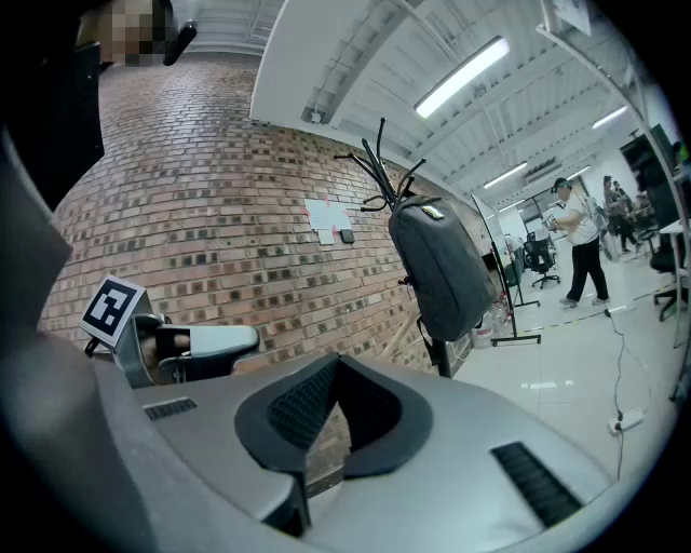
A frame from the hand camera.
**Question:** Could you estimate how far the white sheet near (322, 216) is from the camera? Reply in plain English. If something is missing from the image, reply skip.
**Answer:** In this image, the depth of the white sheet near (322, 216) is roughly 982 millimeters.

